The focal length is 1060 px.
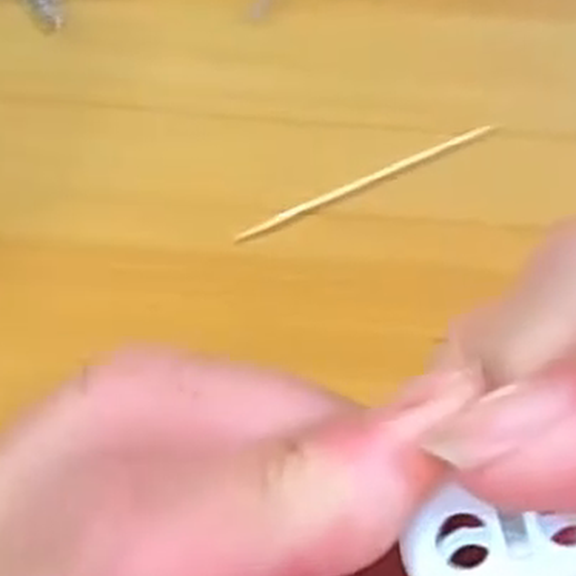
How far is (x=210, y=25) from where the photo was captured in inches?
9.12

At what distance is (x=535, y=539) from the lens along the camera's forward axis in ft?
0.343

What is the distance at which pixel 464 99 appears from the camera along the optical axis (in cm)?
23.3

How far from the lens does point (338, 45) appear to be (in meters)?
0.232

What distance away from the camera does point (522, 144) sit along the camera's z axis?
234 millimetres

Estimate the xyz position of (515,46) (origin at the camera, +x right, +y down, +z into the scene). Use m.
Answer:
(0.051, -0.054, 0.232)

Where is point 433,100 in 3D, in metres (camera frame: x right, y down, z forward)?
(0.032, -0.042, 0.234)

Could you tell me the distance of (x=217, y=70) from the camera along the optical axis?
23.3 centimetres

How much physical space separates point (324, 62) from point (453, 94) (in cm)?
3.0

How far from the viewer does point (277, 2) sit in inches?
9.09

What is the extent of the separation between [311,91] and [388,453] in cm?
14.3

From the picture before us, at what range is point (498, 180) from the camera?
23.4cm

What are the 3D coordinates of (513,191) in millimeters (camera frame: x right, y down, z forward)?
(50, -21, 234)

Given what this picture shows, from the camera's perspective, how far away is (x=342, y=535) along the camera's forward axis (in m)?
0.103
